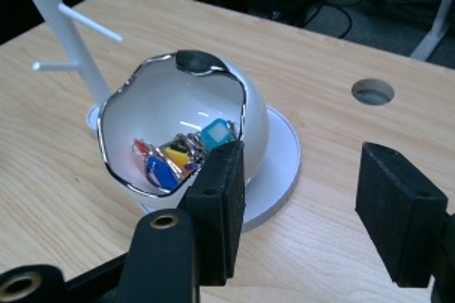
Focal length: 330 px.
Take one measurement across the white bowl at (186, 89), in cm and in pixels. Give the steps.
True size ~ 13.2 cm
Edges: (100, 152), (262, 100)
Size in pixels = sqrt((262 - 100)**2 + (152 - 100)**2) = 170 px
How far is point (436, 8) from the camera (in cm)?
172.3
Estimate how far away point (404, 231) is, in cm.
7.6
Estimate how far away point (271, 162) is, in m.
0.313
